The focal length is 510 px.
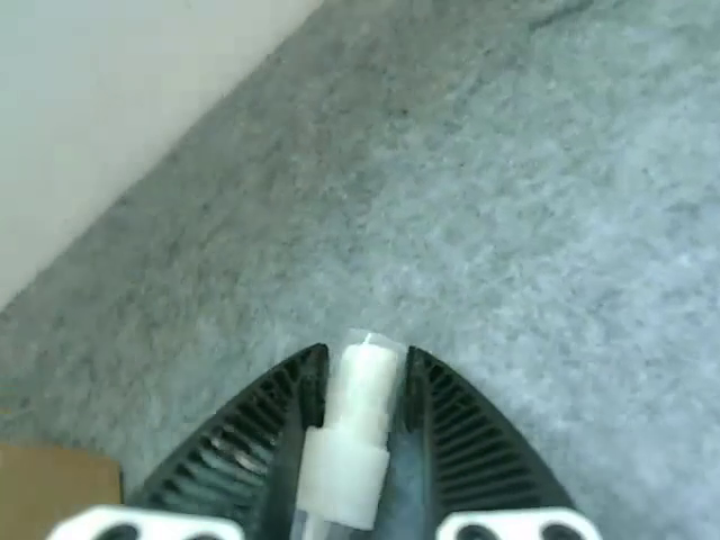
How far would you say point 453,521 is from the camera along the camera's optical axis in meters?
0.080

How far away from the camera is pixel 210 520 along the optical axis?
0.260 ft

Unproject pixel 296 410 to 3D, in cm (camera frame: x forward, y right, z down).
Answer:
(10.9, -1.6, 3.0)

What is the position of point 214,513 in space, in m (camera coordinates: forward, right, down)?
(0.081, -0.025, 0.039)

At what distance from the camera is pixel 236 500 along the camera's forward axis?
0.276 ft

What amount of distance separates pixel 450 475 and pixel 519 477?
0.012 m

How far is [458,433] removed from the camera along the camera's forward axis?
9.9 cm

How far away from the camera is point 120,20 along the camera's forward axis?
0.889 ft

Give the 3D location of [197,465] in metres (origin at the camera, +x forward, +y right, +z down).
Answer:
(0.089, -0.031, 0.034)

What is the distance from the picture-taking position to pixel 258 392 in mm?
108

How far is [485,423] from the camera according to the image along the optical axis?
102 mm

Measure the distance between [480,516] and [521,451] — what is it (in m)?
0.018

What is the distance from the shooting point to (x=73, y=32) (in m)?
0.262

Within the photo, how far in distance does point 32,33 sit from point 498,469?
0.966 ft

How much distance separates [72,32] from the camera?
26.2 cm
